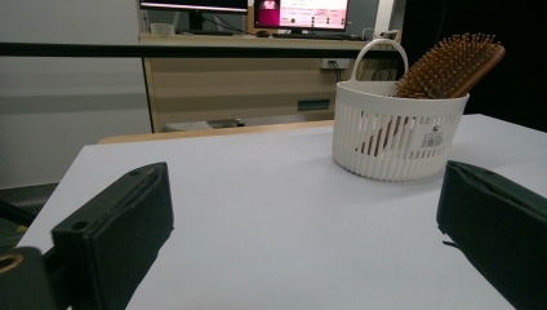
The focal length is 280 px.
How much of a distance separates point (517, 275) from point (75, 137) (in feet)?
5.050

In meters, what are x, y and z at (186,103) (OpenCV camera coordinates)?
(-0.445, -0.260, 1.424)

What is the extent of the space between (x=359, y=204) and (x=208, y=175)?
0.176 meters

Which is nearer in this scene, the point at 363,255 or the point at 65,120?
the point at 363,255

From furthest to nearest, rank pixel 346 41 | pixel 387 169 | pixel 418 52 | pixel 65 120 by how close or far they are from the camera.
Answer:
pixel 346 41
pixel 65 120
pixel 418 52
pixel 387 169

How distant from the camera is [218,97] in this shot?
4.818ft

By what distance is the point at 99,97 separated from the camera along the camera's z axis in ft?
4.079

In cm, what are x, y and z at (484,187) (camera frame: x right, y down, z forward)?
(5.6, 0.9, 7.4)

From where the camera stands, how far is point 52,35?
3.567 ft

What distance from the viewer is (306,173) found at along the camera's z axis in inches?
13.79

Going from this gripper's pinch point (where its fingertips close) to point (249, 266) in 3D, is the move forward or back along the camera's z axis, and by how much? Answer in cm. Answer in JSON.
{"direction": "forward", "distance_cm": 9.5}

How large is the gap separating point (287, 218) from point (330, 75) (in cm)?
150.9

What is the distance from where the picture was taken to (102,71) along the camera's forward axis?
1.213 m

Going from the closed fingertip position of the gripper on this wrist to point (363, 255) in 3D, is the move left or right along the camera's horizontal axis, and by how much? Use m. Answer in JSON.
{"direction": "right", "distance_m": 0.062}

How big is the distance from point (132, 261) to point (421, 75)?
39.8 cm

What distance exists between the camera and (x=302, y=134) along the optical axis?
1.575 feet

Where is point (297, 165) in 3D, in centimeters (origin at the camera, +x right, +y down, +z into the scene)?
(3.1, 1.4, 36.7)

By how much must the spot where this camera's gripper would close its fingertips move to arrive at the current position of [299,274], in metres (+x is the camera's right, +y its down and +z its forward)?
(0.009, 0.079, 0.090)

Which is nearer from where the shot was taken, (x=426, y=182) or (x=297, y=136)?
(x=426, y=182)

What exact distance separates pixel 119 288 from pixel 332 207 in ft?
0.786

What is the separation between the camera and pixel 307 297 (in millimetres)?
186

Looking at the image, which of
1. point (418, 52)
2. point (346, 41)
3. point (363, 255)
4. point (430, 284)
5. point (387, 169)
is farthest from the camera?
point (346, 41)

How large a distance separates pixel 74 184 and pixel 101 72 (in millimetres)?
1120

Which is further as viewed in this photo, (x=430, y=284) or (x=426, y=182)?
(x=426, y=182)

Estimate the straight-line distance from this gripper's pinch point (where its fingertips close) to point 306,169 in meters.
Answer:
0.249

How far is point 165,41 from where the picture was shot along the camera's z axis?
1.239 m

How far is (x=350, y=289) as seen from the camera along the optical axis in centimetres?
19.2
